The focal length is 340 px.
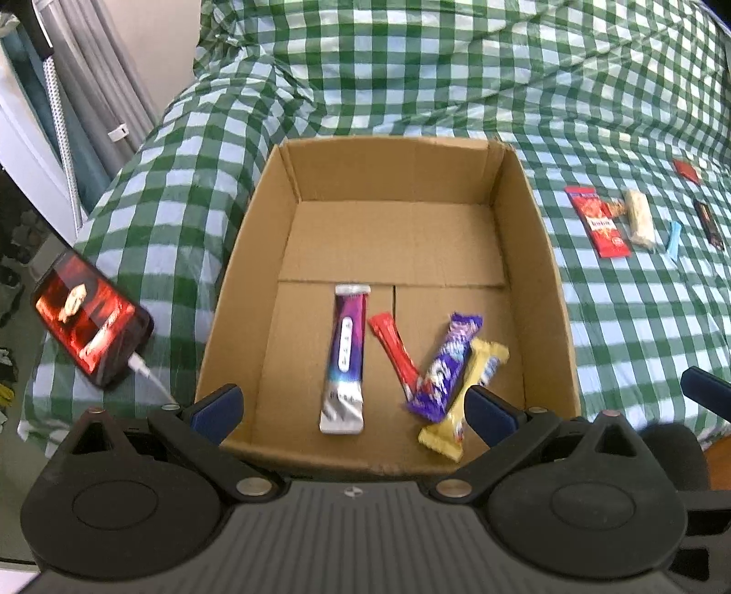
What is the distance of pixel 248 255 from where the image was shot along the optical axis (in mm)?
316

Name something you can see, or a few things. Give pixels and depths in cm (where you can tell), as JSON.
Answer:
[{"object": "purple chocolate bar", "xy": [450, 366], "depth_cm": 29.7}, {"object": "open cardboard box", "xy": [544, 274], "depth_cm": 26.6}, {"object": "red stick", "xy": [396, 354], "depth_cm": 32.8}, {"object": "lit phone", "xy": [89, 320], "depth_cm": 22.3}, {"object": "pale cereal bar", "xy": [640, 220], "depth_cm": 38.8}, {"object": "light blue stick", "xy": [673, 240]}]

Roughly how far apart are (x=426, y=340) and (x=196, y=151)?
34.5 centimetres

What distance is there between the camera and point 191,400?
26.0 centimetres

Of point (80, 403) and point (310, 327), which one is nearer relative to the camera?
point (80, 403)

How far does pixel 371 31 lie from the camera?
462 mm

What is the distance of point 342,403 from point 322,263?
0.560ft

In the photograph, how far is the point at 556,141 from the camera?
519 mm

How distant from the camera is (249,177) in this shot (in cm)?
40.0

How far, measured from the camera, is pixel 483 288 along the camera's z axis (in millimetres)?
362

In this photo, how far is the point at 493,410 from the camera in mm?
109

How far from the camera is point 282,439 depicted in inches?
12.00

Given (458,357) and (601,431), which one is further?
(458,357)

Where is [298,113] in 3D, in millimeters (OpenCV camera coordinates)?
(-104, -342, 532)

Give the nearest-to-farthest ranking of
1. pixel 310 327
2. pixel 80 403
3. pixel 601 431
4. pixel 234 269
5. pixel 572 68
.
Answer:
pixel 601 431 < pixel 80 403 < pixel 234 269 < pixel 310 327 < pixel 572 68

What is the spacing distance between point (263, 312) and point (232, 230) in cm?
9.8

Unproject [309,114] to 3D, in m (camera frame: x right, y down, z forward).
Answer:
(-0.085, -0.350, 0.552)

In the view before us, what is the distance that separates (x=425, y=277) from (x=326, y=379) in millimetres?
159
